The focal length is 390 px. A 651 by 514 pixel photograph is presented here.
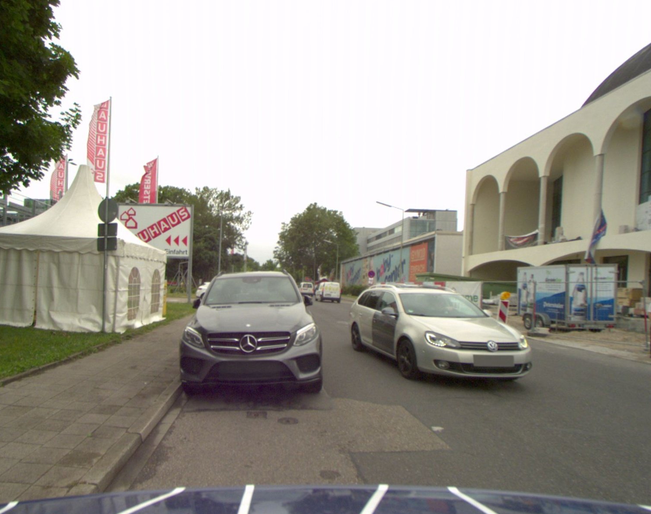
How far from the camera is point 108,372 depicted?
5.97 m

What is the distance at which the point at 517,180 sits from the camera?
3722 centimetres

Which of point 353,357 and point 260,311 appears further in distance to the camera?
point 353,357

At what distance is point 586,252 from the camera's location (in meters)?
24.7

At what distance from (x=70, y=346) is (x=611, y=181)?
1104 inches

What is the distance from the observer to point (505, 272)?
3662 cm

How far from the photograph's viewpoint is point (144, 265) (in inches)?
417

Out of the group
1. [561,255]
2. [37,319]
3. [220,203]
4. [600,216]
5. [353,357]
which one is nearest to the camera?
[353,357]

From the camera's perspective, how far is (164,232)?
2036cm

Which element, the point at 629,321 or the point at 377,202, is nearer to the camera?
the point at 629,321

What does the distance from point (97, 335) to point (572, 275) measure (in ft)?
52.6

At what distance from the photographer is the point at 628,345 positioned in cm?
1446

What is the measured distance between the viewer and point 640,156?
957 inches

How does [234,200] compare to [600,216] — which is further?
[234,200]

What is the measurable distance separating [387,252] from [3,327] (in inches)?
2089

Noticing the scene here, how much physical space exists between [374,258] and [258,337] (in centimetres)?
6176

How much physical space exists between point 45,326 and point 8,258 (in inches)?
75.0

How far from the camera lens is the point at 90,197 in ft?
34.2

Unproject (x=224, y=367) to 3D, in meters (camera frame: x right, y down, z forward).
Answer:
(-1.26, 1.33, 4.55)

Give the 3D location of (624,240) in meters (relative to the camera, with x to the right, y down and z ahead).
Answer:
(13.75, -0.63, 22.13)

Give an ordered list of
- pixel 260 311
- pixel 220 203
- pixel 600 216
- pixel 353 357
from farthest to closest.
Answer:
pixel 220 203, pixel 600 216, pixel 353 357, pixel 260 311

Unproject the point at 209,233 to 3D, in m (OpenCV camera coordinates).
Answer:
(-19.49, -3.82, 62.49)

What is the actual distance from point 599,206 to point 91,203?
962 inches
